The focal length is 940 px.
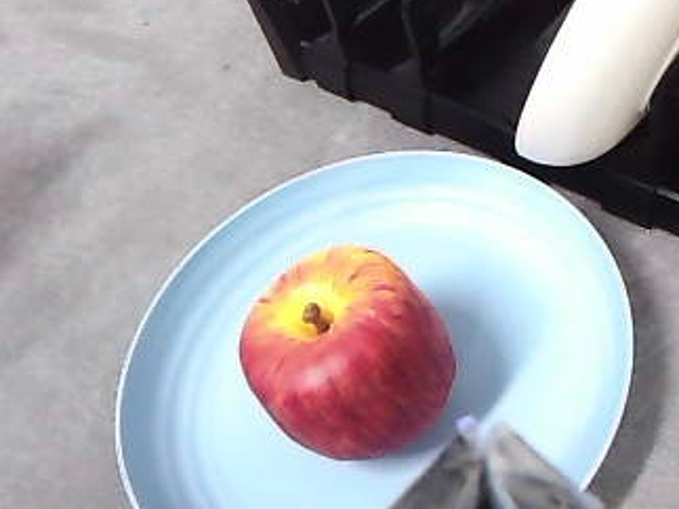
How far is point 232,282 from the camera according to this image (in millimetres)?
415

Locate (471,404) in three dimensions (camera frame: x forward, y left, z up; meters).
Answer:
(0.361, -0.051, -0.058)

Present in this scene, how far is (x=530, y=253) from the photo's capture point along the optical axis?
0.383 m

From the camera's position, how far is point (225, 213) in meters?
0.463

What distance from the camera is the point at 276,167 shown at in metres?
0.472

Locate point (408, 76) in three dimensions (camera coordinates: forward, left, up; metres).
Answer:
(0.442, -0.032, 0.083)

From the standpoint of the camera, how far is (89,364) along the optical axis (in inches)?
17.01

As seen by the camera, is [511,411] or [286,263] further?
[286,263]

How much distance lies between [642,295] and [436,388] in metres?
0.101

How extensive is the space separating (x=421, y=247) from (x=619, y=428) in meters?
0.118

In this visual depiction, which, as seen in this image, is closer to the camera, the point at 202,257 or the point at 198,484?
the point at 198,484

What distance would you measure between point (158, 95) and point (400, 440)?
274mm

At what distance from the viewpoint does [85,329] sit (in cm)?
44.5

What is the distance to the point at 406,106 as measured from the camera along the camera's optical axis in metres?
0.452

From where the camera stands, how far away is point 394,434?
32.5 cm

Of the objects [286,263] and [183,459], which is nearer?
[183,459]

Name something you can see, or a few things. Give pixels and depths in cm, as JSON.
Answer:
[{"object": "dark-red apple", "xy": [345, 354], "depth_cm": 30.6}, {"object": "light-blue plate", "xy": [524, 276], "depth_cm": 38.1}]

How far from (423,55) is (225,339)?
5.87 inches
